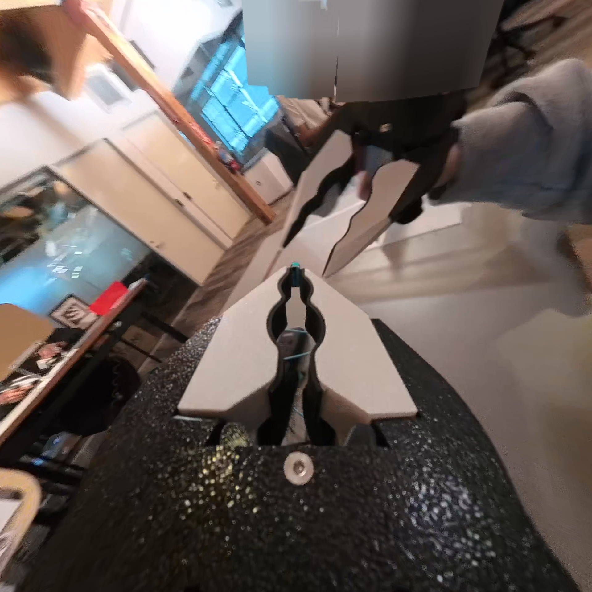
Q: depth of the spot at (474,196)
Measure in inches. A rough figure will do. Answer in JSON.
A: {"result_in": 9}
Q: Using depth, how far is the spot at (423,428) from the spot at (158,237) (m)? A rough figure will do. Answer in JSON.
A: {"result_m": 4.64}
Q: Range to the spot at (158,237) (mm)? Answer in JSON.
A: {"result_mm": 3995}
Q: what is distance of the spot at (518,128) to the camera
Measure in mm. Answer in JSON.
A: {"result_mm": 201}
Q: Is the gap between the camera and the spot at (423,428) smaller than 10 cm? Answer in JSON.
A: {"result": true}
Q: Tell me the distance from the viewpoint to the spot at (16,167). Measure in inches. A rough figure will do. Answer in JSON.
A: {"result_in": 115}
